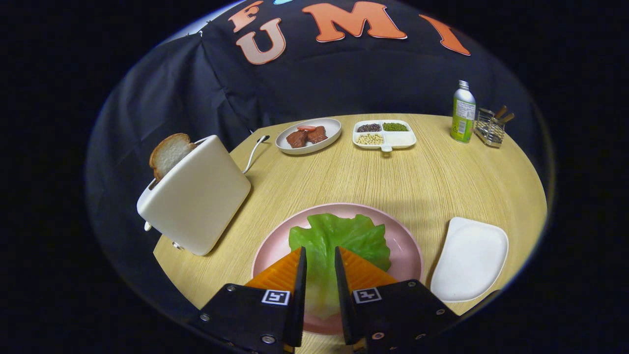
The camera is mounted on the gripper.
Quick one: depth of the pink plate at (410, 246), in meters? Tell me briefly.
0.152 m, roughly.
Please tell me the depth of the white toaster at (196, 196) as seen from the camera. (in meters) Tell me briefly.
Roughly 0.202 m from the viewpoint.
When you look at this photo, can you tell me which of the two, the green lettuce leaf at (344, 236) or pixel (414, 103), is positioned farther away from the camera that took it? Tell me briefly.
It's pixel (414, 103).
Which object, pixel (286, 86) or pixel (196, 145), has more distance to the camera? Tell me briefly.
Pixel (286, 86) is the more distant one.
How far back from the lens is pixel (453, 184), in meters? Tell me briefly.
Its depth is about 0.217 m.
how far away is the pink plate at (410, 246) from the white toaster at (196, 196)
(in meters) Tell me briefly.
Close to 0.310 m.
Which is nearer to us in this shot, pixel (238, 272) or pixel (300, 102)? Tell me briefly.
pixel (238, 272)
Compute the depth of pixel (398, 160) in camera coordinates. (in meters) Tell me briefly.
Around 0.301 m.
